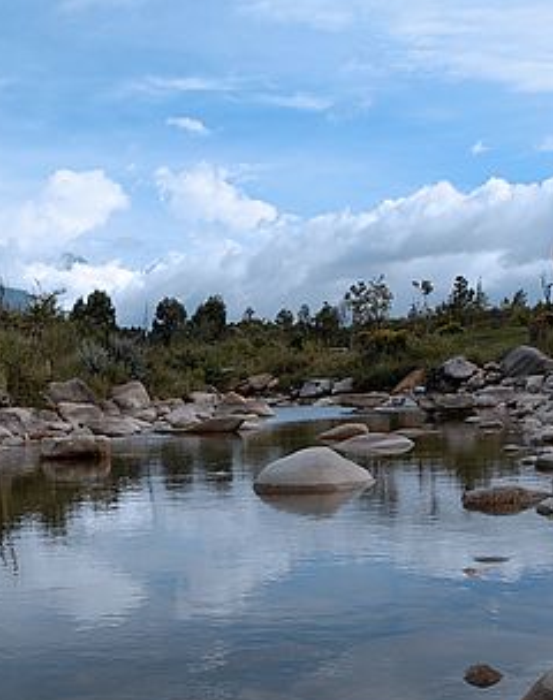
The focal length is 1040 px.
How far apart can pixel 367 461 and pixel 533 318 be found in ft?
98.9

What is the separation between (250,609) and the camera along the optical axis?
22.0ft

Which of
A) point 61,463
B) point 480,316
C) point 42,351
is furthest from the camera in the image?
point 480,316

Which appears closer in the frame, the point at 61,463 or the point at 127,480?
the point at 127,480

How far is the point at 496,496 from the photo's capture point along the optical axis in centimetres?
1102

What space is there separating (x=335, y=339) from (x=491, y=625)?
172 feet

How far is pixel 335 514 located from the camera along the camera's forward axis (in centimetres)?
1085

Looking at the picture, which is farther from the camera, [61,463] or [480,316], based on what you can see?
[480,316]

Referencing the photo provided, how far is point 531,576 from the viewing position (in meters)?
7.51

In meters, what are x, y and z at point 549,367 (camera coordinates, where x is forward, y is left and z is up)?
(35.05, -8.93, -0.62)

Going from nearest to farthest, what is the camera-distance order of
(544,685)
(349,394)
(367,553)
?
1. (544,685)
2. (367,553)
3. (349,394)

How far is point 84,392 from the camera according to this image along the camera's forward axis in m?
29.9

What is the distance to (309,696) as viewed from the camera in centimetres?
492

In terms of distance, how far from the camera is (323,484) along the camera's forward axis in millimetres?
12657

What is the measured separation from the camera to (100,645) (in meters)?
5.88

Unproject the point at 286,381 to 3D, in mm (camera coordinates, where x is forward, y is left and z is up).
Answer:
(47020, -439, -1434)

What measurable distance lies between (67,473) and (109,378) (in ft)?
57.9

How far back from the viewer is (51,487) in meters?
14.2

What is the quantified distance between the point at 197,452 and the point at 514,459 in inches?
240

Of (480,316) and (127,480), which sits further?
(480,316)

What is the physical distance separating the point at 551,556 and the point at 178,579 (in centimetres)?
292

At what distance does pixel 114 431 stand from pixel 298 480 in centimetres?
1323

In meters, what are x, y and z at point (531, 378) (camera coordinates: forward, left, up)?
(34.17, -8.13, -0.97)
